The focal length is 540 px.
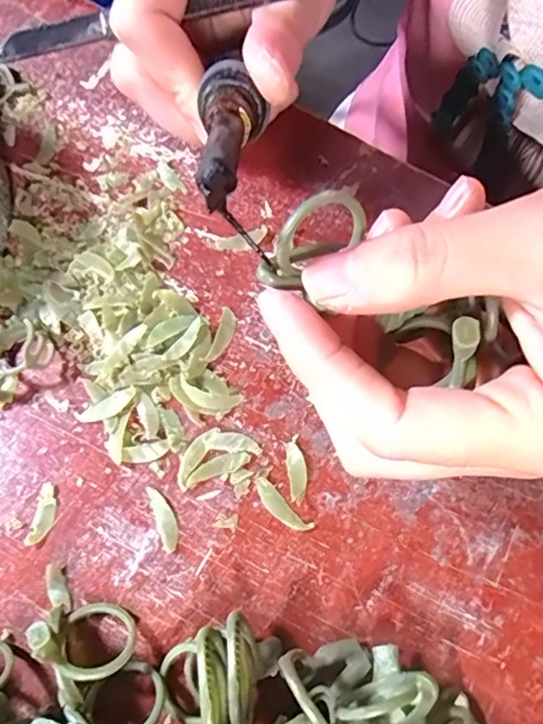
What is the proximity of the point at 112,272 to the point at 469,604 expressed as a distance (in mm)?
167

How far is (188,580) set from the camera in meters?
0.165

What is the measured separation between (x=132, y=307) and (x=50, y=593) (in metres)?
0.099

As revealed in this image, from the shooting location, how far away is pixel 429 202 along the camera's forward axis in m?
0.213

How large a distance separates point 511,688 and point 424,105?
260mm

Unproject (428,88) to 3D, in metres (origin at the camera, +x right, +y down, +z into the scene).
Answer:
(0.078, -0.133, 0.272)

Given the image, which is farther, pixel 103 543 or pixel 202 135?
pixel 202 135

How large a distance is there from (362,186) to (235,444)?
0.380ft

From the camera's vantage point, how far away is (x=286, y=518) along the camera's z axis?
17.0cm

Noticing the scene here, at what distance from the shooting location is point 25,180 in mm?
226

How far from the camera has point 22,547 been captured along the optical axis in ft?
0.561

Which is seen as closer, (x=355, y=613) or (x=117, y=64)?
(x=355, y=613)

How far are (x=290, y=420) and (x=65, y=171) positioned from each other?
0.139m

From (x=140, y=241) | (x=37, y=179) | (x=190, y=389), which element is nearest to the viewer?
(x=190, y=389)

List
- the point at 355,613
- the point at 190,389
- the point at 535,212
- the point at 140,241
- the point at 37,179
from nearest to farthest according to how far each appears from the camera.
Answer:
the point at 535,212, the point at 355,613, the point at 190,389, the point at 140,241, the point at 37,179

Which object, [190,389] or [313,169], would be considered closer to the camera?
[190,389]

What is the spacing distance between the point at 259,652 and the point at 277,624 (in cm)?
1.2

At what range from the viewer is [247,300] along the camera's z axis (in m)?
0.201

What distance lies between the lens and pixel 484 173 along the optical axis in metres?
0.275

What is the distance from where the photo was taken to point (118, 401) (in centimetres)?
18.4

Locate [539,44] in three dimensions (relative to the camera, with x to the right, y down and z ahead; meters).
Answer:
(0.095, -0.112, 0.195)

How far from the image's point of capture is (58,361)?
0.639 feet

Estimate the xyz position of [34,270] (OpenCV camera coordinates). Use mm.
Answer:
(-88, -33, 207)
